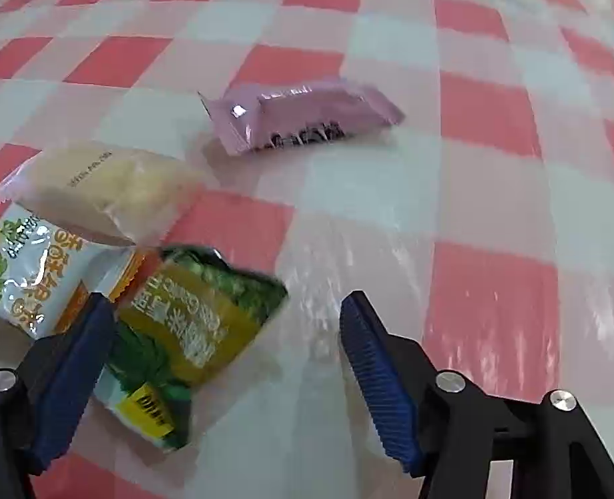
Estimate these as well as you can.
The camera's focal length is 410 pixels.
Can you see a white-green packet? Write 1 for yes and 0 for no. 1
Locate the green-yellow packet with one point. [189, 341]
Find the pink packet and give the pixel. [292, 121]
